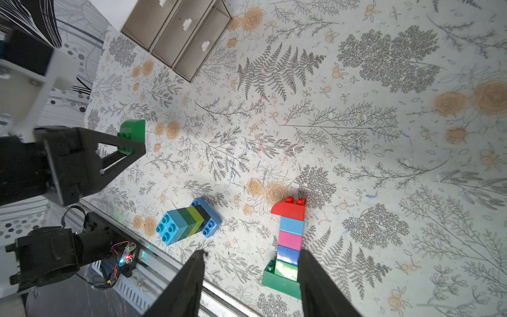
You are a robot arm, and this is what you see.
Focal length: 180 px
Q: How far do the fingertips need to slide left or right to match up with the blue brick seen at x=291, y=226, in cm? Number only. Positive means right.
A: 5.5
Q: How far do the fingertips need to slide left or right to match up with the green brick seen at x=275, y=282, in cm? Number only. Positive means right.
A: 3.4
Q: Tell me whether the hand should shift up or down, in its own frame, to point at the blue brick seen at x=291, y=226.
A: down
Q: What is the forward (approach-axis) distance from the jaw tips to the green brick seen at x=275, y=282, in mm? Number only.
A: 90
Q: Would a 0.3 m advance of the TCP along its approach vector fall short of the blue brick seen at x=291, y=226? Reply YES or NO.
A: NO
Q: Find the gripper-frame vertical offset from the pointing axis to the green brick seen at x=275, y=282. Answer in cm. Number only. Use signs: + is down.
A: 17.1
